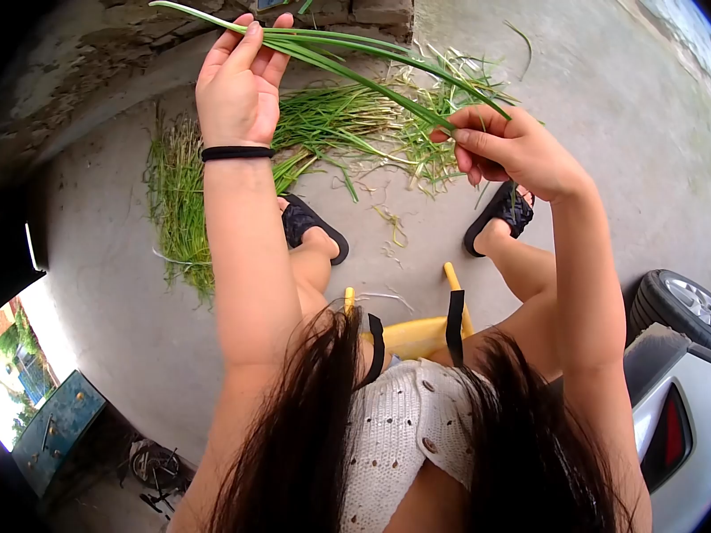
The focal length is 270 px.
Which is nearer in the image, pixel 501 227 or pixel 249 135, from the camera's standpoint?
pixel 249 135

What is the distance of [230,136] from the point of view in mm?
156

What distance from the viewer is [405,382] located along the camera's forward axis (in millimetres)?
276

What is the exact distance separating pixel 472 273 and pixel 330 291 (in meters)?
0.42

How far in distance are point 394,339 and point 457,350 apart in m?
0.15

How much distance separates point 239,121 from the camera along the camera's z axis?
0.15 metres

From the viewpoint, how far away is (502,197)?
58.9cm

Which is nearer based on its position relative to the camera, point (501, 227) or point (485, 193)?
point (501, 227)

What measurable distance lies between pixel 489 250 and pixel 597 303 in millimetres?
395

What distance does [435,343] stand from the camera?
21.22 inches

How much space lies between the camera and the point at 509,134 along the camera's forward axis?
174 mm

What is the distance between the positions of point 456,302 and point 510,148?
1.368 feet

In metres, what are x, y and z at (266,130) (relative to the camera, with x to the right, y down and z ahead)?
(-0.067, -0.101, 0.176)

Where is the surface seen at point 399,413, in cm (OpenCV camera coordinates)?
(3.8, 13.4, 22.0)

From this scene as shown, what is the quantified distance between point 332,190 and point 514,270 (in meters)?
0.49

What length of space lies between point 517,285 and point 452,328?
14.1 cm

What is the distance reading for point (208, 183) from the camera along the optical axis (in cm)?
17.1

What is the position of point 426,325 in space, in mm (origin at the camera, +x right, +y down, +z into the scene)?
(144, 121, 535)

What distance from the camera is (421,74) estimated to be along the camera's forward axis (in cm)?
54.2

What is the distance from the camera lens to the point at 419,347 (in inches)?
21.32
